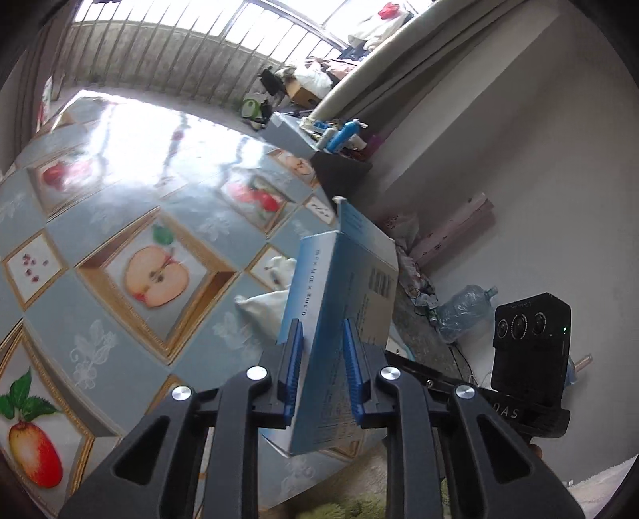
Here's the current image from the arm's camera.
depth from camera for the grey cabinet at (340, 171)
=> About 1.165 m.
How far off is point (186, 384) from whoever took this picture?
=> About 0.164 m.
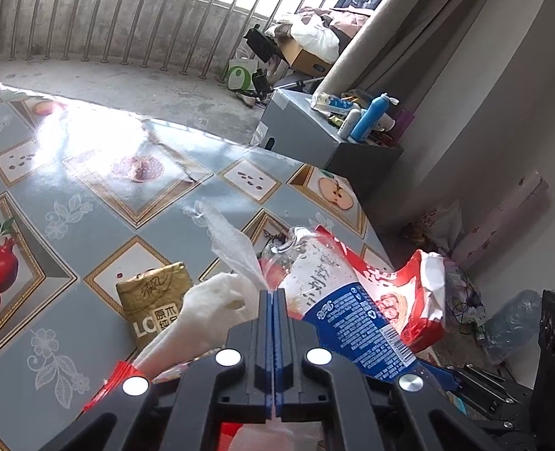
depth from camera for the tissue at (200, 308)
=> About 0.166 m.
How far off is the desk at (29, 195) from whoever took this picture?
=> About 0.207 m.
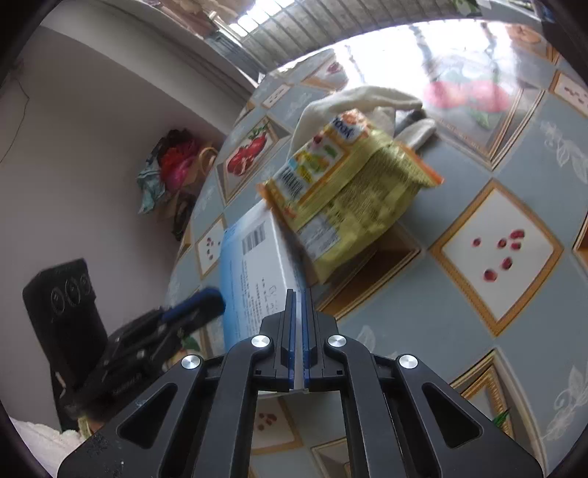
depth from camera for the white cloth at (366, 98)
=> About 0.146 m.
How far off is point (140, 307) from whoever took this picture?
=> About 1.039 m.
